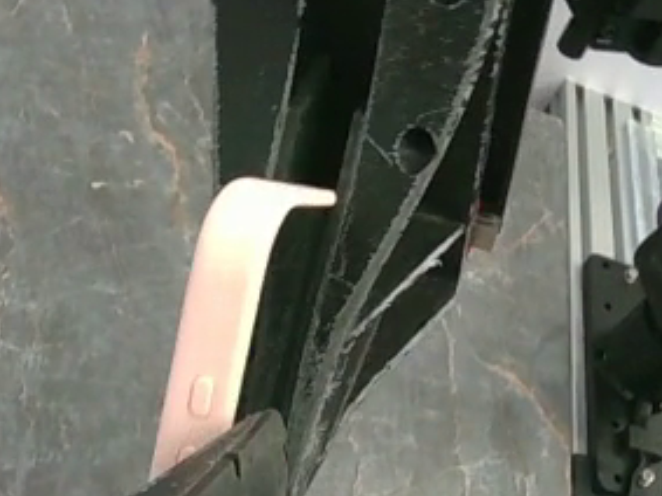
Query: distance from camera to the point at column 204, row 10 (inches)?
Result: 28.4 in
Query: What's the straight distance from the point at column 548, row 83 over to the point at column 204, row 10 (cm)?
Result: 30.4 cm
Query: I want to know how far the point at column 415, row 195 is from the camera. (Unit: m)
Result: 0.190 m
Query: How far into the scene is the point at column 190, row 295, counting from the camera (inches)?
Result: 6.1 in
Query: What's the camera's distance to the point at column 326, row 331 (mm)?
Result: 190 mm
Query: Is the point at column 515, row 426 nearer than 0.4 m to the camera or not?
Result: no
